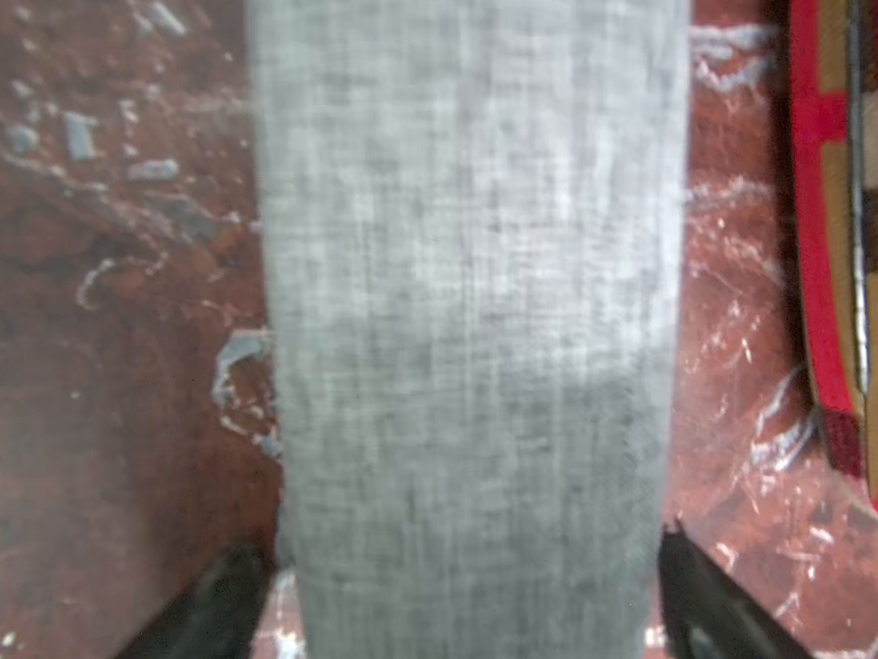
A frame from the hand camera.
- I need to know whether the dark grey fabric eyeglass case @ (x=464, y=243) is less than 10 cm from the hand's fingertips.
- Yes
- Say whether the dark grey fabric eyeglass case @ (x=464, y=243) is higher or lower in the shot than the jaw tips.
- Higher
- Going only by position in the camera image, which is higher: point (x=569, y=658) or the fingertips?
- The fingertips
